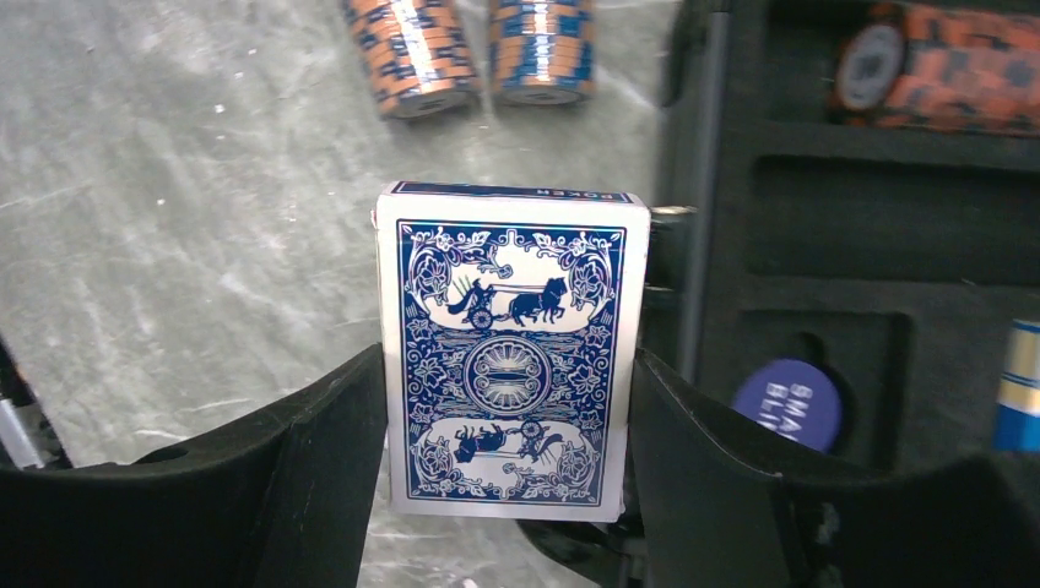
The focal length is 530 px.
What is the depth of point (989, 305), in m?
0.190
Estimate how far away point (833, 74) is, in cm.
19.2
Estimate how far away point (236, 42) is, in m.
0.207
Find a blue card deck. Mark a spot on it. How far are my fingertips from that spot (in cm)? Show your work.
Where the fingertips would meet: pixel (509, 358), depth ≈ 14.9 cm
Blue card deck: pixel (514, 262), depth ≈ 12.6 cm
Forward = object depth − fingertip depth = 12.6 − 14.9 = -2.3 cm
Right of the fingertips ≈ 0.2 cm
Down from the fingertips ≈ -2.5 cm
Straight-line distance = √(forward² + right² + down²) = √((-2.3)² + 0.2² + (-2.5)²) = 3.4 cm
